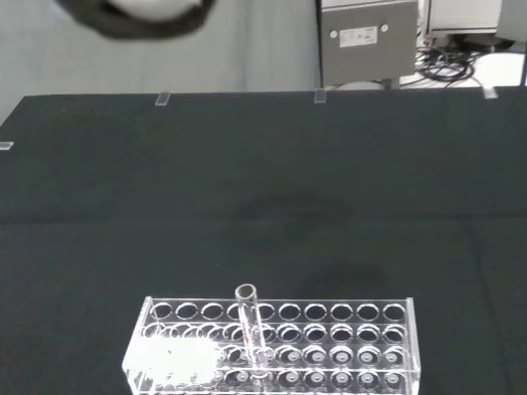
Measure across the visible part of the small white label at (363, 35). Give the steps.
Real size ≈ 13.4 cm
Endpoints: (339, 39), (377, 34)
Size in the image = sqrt((377 - 339)^2 + (39 - 34)^2) = 38 px
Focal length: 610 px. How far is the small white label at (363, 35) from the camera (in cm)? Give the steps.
Distance = focal length * real size / size in the image = 610 * 13.4 / 38 = 215.1 cm
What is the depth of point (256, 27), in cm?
145.9
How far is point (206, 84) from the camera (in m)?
1.453
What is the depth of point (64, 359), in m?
0.618
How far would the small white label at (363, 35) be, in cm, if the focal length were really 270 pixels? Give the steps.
Distance = focal length * real size / size in the image = 270 * 13.4 / 38 = 95.2 cm
